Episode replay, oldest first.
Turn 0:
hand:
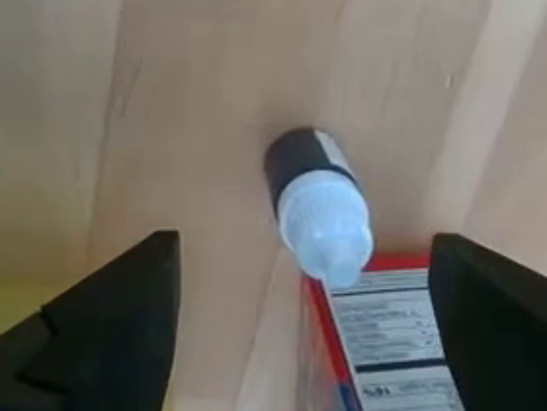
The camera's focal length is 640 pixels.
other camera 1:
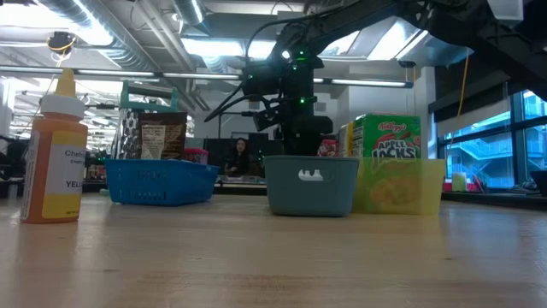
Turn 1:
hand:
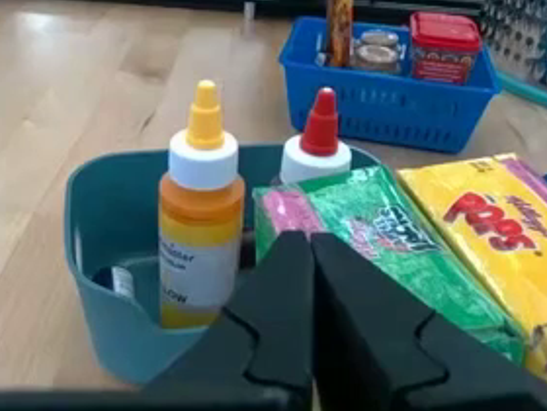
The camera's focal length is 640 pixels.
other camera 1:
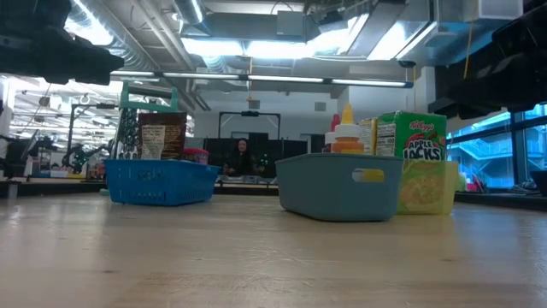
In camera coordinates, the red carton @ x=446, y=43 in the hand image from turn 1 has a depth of 43 centimeters.
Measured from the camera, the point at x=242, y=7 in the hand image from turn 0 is 13 centimeters away.
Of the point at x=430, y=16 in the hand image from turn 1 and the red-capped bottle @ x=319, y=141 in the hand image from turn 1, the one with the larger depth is the point at x=430, y=16 in the hand image from turn 1.
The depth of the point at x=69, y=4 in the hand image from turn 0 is 13 centimeters.
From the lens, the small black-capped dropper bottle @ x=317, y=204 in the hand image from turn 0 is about 12 centimeters away.
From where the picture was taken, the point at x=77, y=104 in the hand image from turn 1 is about 49 centimeters away.
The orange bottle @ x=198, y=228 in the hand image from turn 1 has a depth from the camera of 26 centimeters.
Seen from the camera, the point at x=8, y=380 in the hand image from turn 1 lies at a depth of 27 centimeters.
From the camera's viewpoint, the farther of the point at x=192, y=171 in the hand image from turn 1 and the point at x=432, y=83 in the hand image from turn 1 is the point at x=432, y=83 in the hand image from turn 1.
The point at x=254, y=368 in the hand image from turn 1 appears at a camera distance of 6 centimeters.
